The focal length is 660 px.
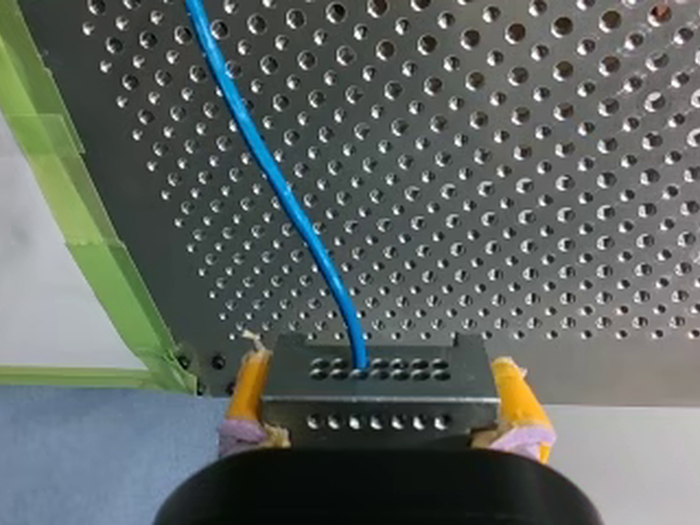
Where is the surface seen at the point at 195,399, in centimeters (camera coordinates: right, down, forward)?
(-15.3, 13.6, 65.7)

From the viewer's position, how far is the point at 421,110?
331 millimetres

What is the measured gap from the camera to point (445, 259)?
38.6 cm

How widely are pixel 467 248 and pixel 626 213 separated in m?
0.087

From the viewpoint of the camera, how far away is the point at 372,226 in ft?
1.255

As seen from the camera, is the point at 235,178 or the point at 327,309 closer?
the point at 235,178

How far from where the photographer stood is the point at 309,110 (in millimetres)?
344

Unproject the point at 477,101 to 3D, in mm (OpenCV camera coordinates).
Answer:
(62, -78, 321)

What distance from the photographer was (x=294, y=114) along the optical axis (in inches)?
13.68

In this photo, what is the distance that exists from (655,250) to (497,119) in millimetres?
115

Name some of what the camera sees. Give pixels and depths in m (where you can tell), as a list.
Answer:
- connector (377, 392)
- desk (615, 165): 0.325 m

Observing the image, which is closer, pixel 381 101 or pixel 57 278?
pixel 381 101

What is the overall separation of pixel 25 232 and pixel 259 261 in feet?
0.541

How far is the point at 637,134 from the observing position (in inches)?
12.33

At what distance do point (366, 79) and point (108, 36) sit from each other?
0.440ft

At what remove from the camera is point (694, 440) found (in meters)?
0.440

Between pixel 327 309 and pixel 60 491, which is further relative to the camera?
pixel 60 491

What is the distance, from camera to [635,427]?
447 mm
